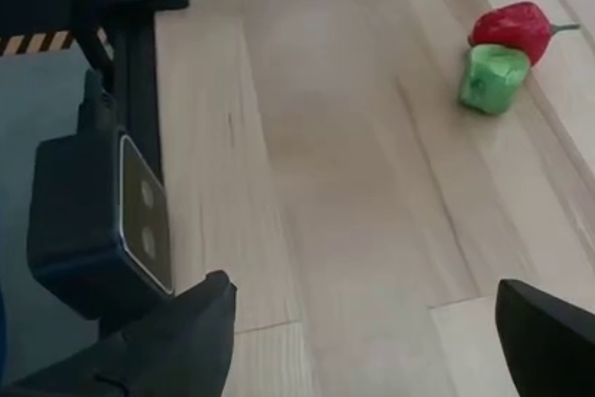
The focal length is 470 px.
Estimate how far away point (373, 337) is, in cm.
16.6
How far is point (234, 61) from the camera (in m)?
0.232
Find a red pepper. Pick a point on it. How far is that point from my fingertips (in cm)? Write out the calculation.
Where the fingertips would meet: at (375, 293), depth ~ 10.9 cm
Red pepper: at (514, 28), depth ~ 22.2 cm
Forward = object depth - fingertip depth = 22.2 - 10.9 = 11.3 cm
Right of the fingertips ~ 7.8 cm
Down from the fingertips ~ -10.7 cm
Straight-line distance = sqrt(forward**2 + right**2 + down**2) = sqrt(11.3**2 + 7.8**2 + (-10.7)**2) = 17.4 cm
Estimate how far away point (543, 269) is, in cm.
18.3
